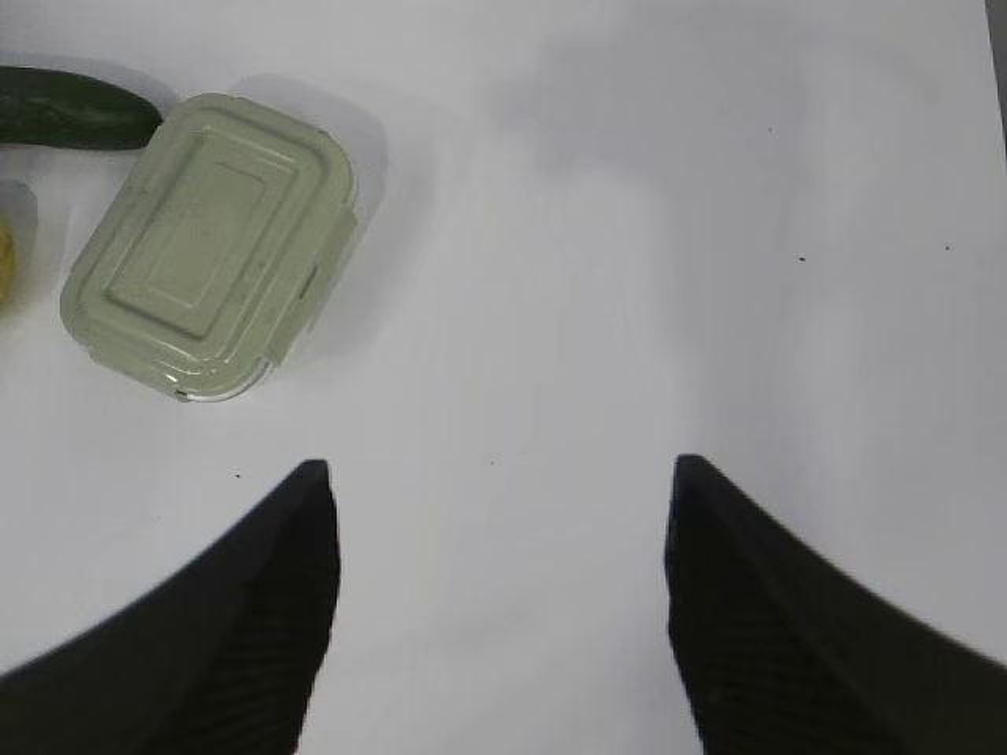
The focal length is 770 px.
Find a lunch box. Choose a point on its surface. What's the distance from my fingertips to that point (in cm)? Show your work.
Where the fingertips would meet: pixel (499, 510), depth ≈ 12.1 cm
Lunch box: pixel (213, 243), depth ≈ 36.4 cm
Ahead = object depth − fingertip depth = 36.4 − 12.1 = 24.3 cm
Right of the fingertips ≈ -13.7 cm
Down from the fingertips ≈ -7.5 cm
Straight-line distance = √(ahead² + right² + down²) = √(24.3² + (-13.7)² + (-7.5)²) = 28.9 cm
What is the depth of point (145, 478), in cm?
39.6
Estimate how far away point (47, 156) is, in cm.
43.9
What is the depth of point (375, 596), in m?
0.381
